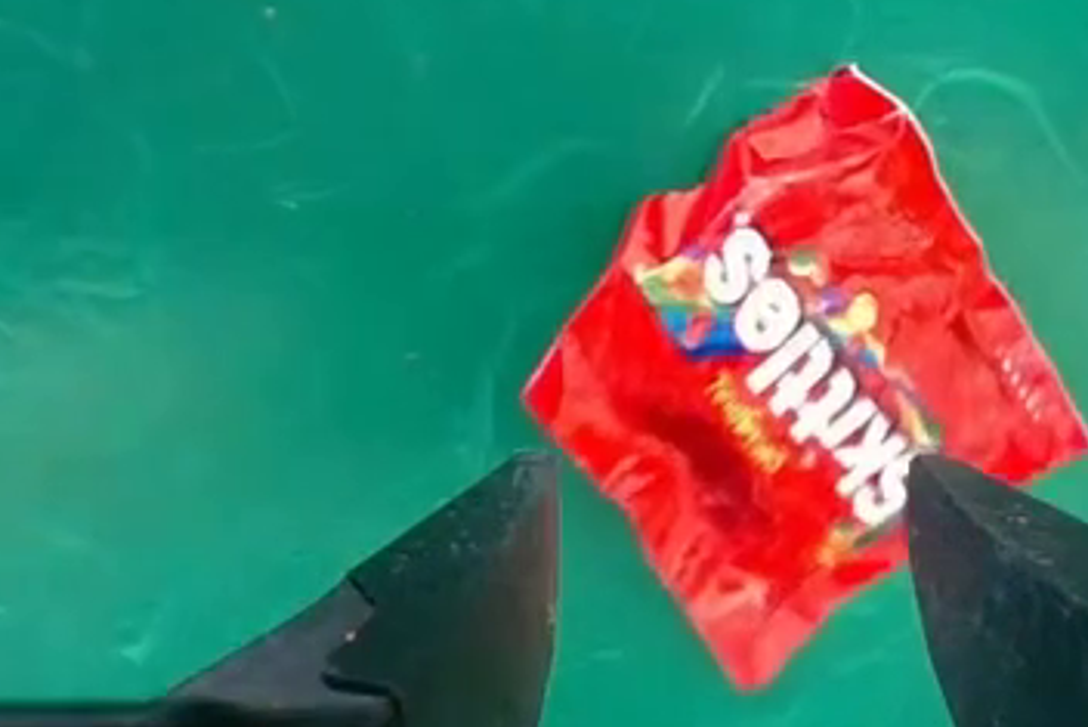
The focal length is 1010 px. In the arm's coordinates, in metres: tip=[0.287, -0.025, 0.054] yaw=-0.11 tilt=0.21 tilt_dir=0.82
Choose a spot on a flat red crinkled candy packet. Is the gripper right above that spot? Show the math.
Flat red crinkled candy packet: pixel (808, 360)
Where the gripper would land: (676, 393)
Offset right in the picture ~ 0.021 m
Offset up in the picture ~ 0.004 m
Picture right, in the arm's axes = (cos(yaw), sin(yaw)) = (cos(-0.11), sin(-0.11)) = (0.994, -0.110)
Picture up, in the arm's axes = (-sin(yaw), cos(yaw)) = (0.110, 0.994)
Move = offset right * picture right + offset up * picture up = 0.021 * (0.994, -0.110) + 0.004 * (0.110, 0.994) = (0.021, 0.002) m
New position = tip + move = (0.287, -0.025) + (0.021, 0.002) = (0.308, -0.023) m
Length of the move = sqrt(0.021**2 + 0.002**2) = 0.021 m
Lined up (within 0.02 m)? 0.021 >= 0.02, so no
